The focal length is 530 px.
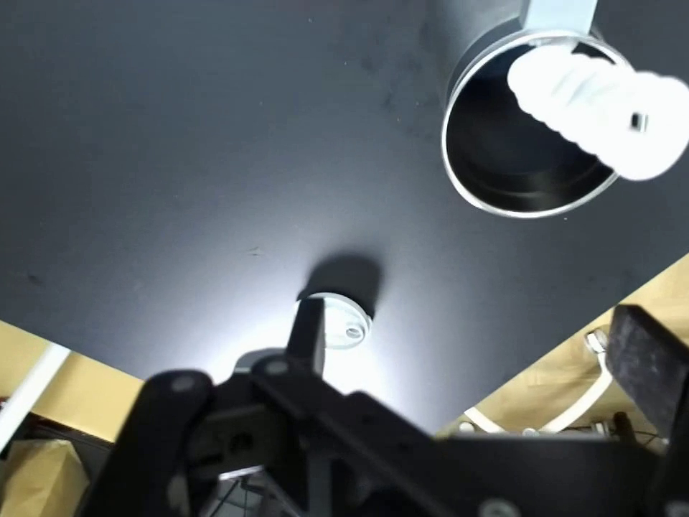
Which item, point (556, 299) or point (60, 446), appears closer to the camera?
point (556, 299)

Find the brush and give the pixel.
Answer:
(605, 114)

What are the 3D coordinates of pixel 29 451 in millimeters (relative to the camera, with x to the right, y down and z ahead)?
(-1006, 617, 1735)

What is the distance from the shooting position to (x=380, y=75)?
0.455 metres

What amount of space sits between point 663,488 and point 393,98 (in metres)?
0.431

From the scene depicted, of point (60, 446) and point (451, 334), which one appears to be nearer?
point (451, 334)

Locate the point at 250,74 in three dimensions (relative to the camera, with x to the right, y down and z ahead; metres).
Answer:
(-0.083, -0.162, 0.469)

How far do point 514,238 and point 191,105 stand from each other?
1.132 ft

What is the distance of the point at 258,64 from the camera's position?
46.3cm

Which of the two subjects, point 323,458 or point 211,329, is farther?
point 211,329

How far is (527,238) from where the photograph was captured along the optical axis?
0.542 meters

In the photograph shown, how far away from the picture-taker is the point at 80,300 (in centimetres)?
69.3

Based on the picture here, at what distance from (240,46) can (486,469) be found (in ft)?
1.459

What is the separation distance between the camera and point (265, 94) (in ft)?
1.575

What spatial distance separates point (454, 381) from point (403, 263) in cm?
21.3

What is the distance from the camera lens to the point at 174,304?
0.671m

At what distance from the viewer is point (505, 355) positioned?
65.6cm

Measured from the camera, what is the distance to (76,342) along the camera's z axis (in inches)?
29.53
